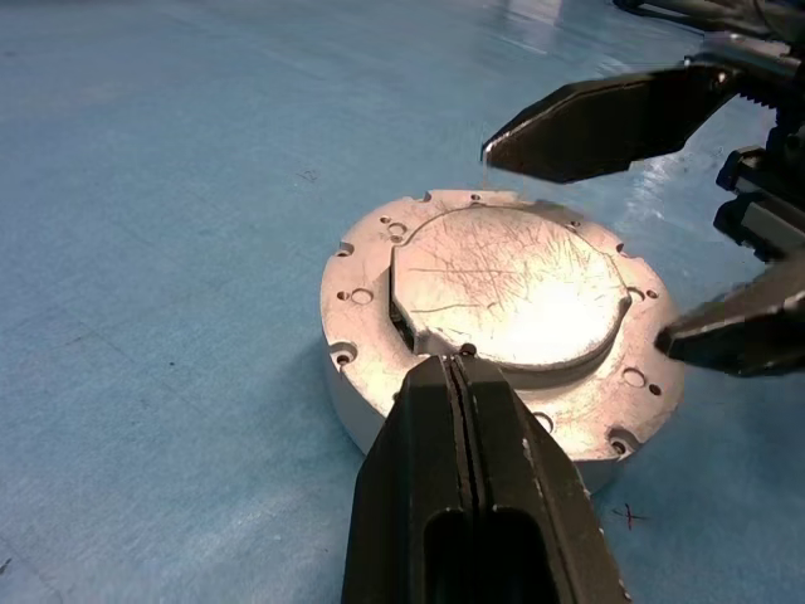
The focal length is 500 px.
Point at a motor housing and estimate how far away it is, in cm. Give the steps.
Location: (505, 329)
Endpoints: (321, 302), (682, 363)
Size in the image = √((682 − 321)² + (363 − 302)²) = 366 px
Physical size ≈ 8.6 cm
Depth = focal length × physical size ÷ size in the image = 500 × 8.6 ÷ 366 = 11.7 cm
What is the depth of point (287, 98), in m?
0.278
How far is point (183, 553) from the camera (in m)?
0.102
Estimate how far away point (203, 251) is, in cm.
17.2
